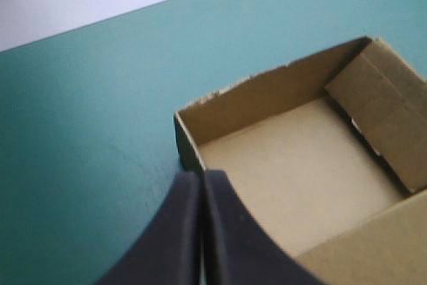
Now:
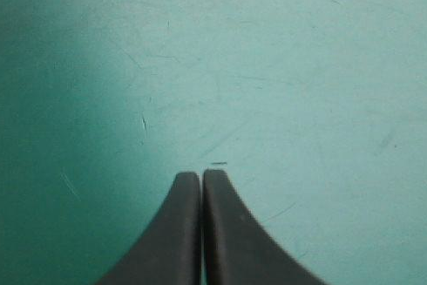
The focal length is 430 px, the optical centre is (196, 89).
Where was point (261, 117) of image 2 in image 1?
out of view
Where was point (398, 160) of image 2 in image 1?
out of view
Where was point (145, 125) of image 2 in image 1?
out of view
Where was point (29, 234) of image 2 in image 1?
out of view
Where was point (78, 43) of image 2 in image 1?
out of view
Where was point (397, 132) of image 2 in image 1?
out of view
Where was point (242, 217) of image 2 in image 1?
on the gripper
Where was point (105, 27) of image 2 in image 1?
out of view
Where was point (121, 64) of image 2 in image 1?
out of view
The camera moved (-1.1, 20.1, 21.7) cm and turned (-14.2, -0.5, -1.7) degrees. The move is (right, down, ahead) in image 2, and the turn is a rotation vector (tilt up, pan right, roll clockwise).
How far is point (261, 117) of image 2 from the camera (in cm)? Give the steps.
Same point in image 1: out of view, so can't triangulate
Depth ≈ 26.0 cm
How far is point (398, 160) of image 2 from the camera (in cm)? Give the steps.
Same point in image 1: out of view, so can't triangulate
Depth ≈ 24.9 cm
